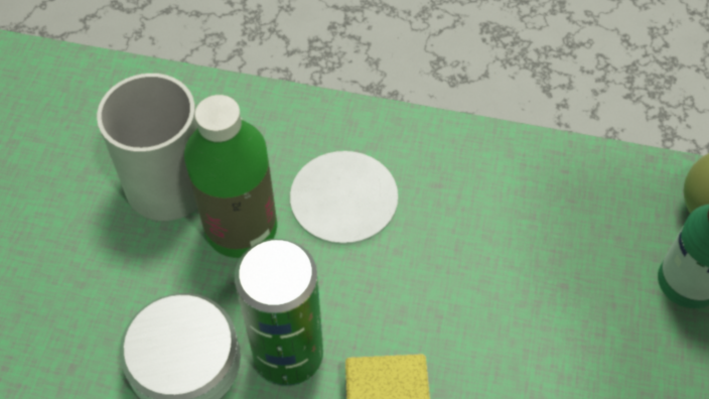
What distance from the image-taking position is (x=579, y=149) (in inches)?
31.98

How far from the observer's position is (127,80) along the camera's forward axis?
0.73 meters

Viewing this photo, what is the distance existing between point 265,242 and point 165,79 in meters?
0.19

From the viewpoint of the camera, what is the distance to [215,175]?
2.177 ft

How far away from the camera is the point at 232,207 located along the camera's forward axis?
0.69 m

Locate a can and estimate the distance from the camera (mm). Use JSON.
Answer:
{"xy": [281, 309], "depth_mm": 589}

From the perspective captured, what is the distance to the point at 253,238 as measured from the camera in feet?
2.42

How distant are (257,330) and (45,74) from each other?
37.8 centimetres

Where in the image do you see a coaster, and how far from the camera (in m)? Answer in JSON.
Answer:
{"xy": [343, 197], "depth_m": 0.782}

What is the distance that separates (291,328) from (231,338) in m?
0.09

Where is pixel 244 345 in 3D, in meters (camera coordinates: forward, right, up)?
(0.717, -0.084, -0.111)

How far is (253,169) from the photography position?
671 millimetres

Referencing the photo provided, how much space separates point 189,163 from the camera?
2.206ft

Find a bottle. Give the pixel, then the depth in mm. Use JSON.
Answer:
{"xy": [230, 178], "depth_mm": 665}

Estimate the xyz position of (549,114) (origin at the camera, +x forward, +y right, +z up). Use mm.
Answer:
(1709, 349, 152)

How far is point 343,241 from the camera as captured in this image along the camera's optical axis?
29.94 inches
